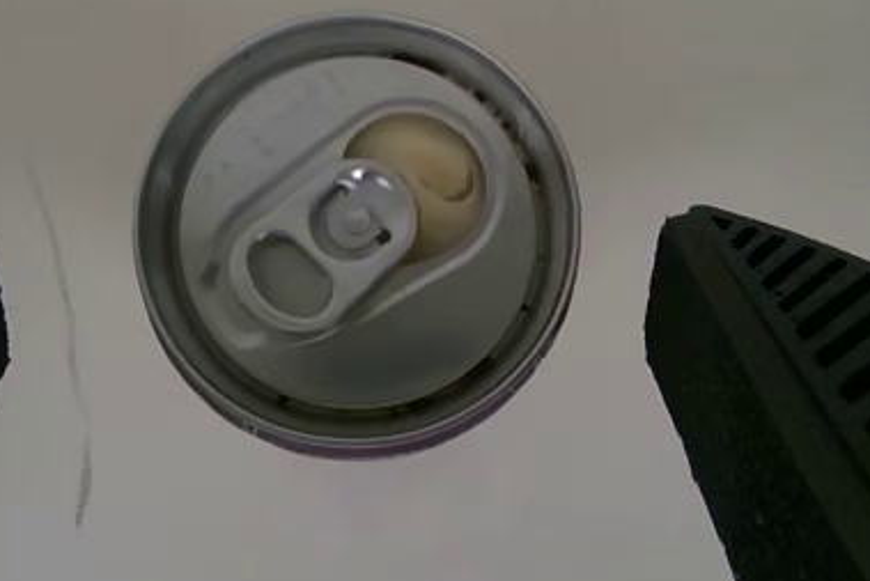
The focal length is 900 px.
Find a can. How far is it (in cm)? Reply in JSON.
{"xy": [359, 210], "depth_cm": 11.0}
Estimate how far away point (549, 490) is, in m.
0.242
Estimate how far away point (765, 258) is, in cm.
10.5
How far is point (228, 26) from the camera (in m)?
0.277
